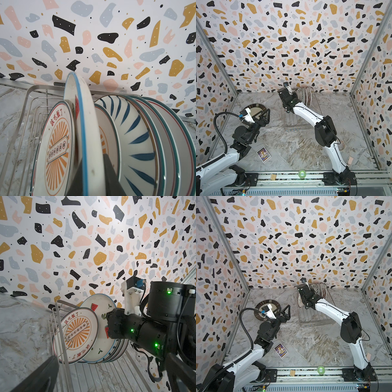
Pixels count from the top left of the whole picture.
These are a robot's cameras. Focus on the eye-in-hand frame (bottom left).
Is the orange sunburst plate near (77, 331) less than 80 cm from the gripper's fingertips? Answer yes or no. Yes.
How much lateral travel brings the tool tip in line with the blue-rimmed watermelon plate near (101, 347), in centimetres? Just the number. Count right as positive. -3.0
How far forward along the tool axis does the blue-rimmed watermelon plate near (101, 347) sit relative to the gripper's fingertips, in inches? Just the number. 7.0
